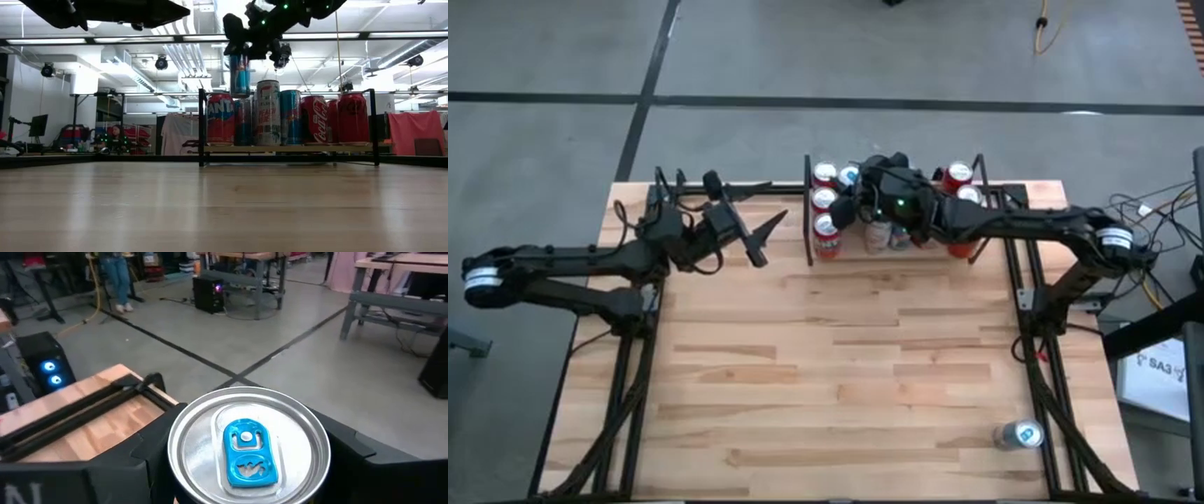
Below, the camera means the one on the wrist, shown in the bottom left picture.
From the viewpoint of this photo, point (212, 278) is 3.2 m away.
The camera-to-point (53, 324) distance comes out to 3.3 m.
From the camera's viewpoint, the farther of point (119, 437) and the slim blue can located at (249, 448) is point (119, 437).
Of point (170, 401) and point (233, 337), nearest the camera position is point (170, 401).
